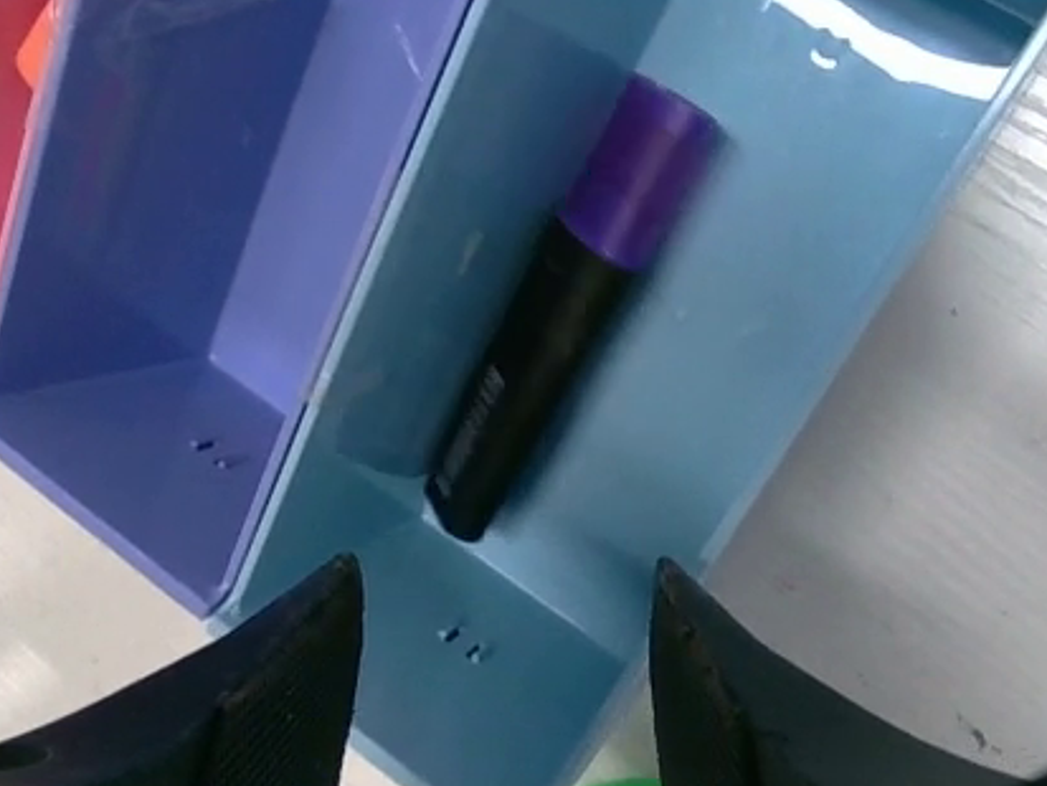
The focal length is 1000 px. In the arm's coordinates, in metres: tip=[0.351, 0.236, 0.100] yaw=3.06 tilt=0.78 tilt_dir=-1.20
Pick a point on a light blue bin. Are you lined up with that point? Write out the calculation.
Light blue bin: at (850, 173)
Going straight down, the gripper lands at: (666, 475)
Offset right in the picture ~ 0.037 m
Offset up in the picture ~ 0.065 m
Picture right, in the arm's axes = (cos(yaw), sin(yaw)) = (cos(3.06), sin(3.06)) = (-0.997, 0.082)
Picture up, in the arm's axes = (-sin(yaw), cos(yaw)) = (-0.082, -0.997)
Move = offset right * picture right + offset up * picture up = 0.037 * (-0.997, 0.082) + 0.065 * (-0.082, -0.997) = (-0.042, -0.062) m
Target = tip + move = (0.351, 0.236) + (-0.042, -0.062) = (0.309, 0.174) m
Length of the move = sqrt((-0.042)**2 + (-0.062)**2) = 0.075 m
Lined up (within 0.02 m)? 0.075 >= 0.02, so no
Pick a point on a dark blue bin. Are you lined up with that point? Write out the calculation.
Dark blue bin: at (216, 153)
Going straight down, the gripper lands at: (666, 475)
Offset right in the picture ~ -0.103 m
Offset up in the picture ~ 0.072 m
Picture right, in the arm's axes = (cos(yaw), sin(yaw)) = (cos(3.06), sin(3.06)) = (-0.997, 0.082)
Picture up, in the arm's axes = (-sin(yaw), cos(yaw)) = (-0.082, -0.997)
Move = offset right * picture right + offset up * picture up = -0.103 * (-0.997, 0.082) + 0.072 * (-0.082, -0.997) = (0.097, -0.080) m
Target = tip + move = (0.351, 0.236) + (0.097, -0.080) = (0.448, 0.156) m
Length of the move = sqrt(0.097**2 + (-0.080)**2) = 0.126 m
Lined up (within 0.02 m)? 0.126 >= 0.02, so no
